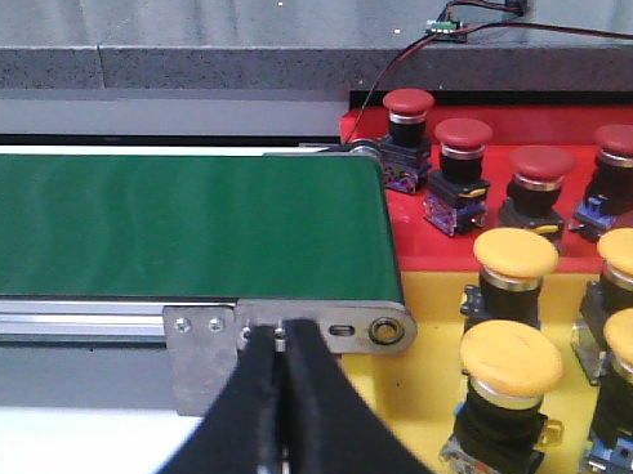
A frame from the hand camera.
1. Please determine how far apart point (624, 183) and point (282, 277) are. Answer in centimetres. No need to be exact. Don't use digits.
Twenty-five centimetres
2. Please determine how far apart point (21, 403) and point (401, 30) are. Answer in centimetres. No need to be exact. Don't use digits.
Forty-four centimetres
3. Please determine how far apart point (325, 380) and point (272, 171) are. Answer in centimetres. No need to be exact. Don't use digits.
Thirty-one centimetres
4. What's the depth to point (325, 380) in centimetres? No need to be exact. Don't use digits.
Nine centimetres
